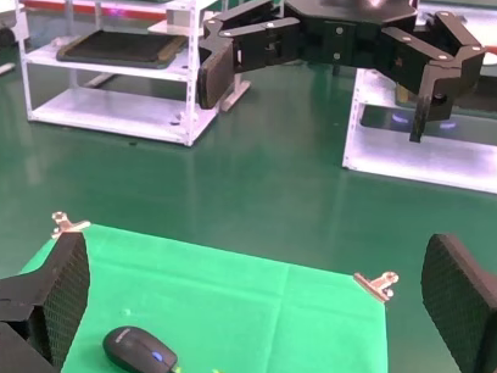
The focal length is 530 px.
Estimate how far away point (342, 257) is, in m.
1.952
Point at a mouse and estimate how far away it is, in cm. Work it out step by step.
Pixel: (137, 351)
Opposite edges: (127, 370), (151, 334)
Apparent size = √((151 - 127)² + (370 - 334)²) = 43 px
True size ≈ 5.6 cm
Distance = focal length · true size / apparent size = 530 · 5.6 / 43 = 69.0 cm
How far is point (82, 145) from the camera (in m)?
2.604
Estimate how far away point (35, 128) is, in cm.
273.2
